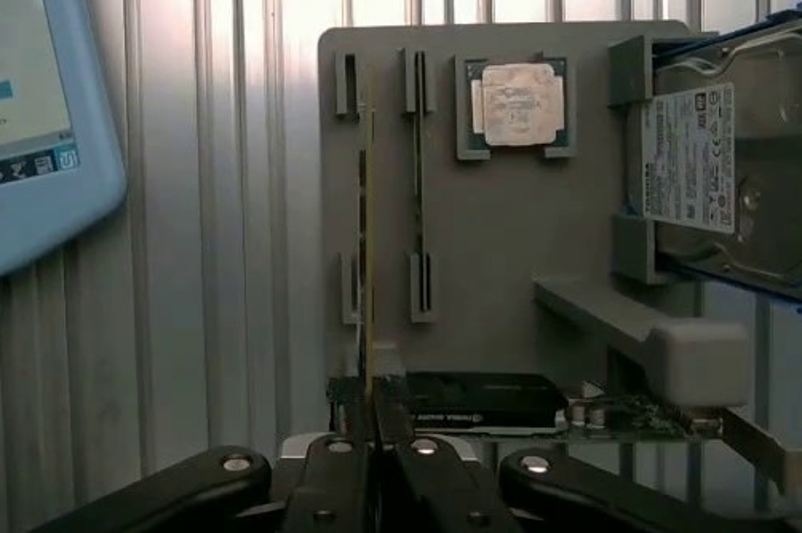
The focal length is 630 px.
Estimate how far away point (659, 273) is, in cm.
31.6
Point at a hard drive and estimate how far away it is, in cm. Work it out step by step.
Pixel: (732, 155)
Edges: (731, 34), (731, 283)
Size in the image = 283 - 34 = 249 px
True size ≈ 10.5 cm
Depth = focal length * true size / size in the image = 630 * 10.5 / 249 = 26.6 cm
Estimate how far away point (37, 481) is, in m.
0.361
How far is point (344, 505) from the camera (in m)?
0.088
